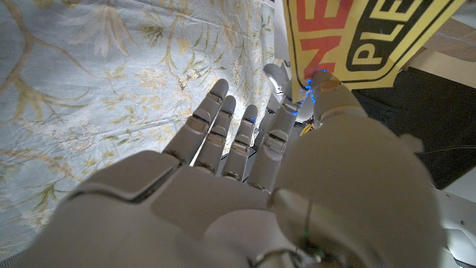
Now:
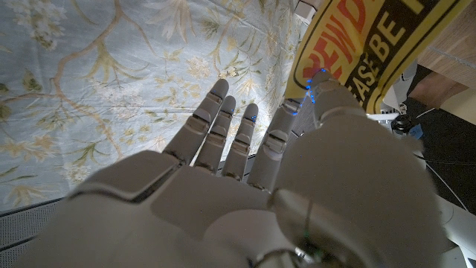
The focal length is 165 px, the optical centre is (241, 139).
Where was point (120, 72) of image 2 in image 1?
[56, 105]
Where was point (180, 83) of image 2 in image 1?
[135, 99]
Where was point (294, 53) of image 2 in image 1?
[261, 40]
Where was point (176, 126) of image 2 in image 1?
[145, 142]
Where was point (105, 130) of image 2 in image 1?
[60, 168]
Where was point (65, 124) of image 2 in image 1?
[7, 175]
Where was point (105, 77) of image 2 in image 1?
[38, 114]
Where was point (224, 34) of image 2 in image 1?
[173, 37]
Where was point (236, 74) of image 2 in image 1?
[199, 76]
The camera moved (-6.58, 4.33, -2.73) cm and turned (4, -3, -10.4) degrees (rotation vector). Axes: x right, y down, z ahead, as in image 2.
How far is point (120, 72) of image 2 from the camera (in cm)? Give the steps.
In image 1: (56, 105)
Lens distortion: small, but non-square pixels can throw off triangulation
Depth by eye ≈ 42.7 cm
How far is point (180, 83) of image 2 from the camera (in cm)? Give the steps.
In image 1: (135, 99)
Lens distortion: small
Without the rotation = (135, 99) rotated by (-4, 3, 10.4) degrees = (156, 95)
Disparity in x = 156 - 180 = -24 px
Pixels from centre = 156 - 241 = -85 px
Depth = (focal length × move right - pixels from centre × move ahead) / disparity = (165 × (-6.58) - (-85) × (-2.73)) / (-24) = (-1085.7 - 232.05) / (-24) = -1317.75 / (-24) = 54.9 cm
